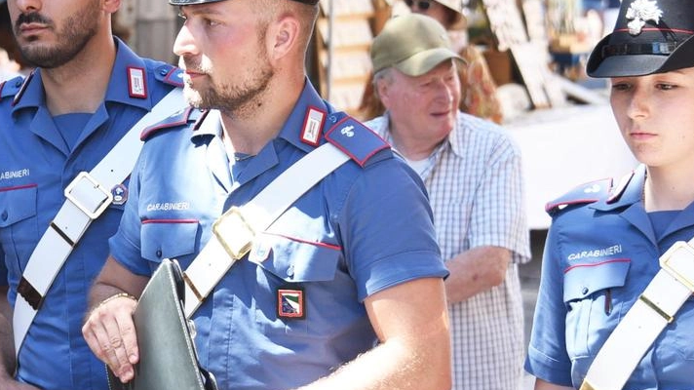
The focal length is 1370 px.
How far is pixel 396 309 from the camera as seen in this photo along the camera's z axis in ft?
7.97

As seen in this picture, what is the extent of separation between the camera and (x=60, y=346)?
10.0 ft

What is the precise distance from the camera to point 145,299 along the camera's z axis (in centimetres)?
234

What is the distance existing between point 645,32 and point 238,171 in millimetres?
906

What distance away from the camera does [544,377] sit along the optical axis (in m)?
3.00

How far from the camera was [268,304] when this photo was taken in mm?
2528

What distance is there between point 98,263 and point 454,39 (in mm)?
3355

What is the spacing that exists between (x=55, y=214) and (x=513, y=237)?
1.52m

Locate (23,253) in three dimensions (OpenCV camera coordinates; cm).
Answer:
(-74, 13, 313)

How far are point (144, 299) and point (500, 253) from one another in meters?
1.90

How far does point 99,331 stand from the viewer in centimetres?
246

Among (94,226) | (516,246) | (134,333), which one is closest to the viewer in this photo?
(134,333)

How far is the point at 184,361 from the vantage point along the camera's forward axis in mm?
2162

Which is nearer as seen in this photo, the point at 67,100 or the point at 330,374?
the point at 330,374

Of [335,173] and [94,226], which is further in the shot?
[94,226]

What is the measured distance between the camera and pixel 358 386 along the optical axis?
7.79 feet

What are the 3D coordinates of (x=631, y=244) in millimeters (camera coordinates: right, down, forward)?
(586, 102, 2819)

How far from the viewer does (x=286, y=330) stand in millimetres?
2508

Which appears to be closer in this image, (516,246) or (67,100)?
(67,100)

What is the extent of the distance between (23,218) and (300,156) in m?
0.83

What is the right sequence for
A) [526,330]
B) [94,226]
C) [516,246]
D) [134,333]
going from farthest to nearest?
[526,330]
[516,246]
[94,226]
[134,333]

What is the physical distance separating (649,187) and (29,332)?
1.42 meters

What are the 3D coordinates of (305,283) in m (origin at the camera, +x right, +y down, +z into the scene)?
(-0.08, 0.16, 2.50)
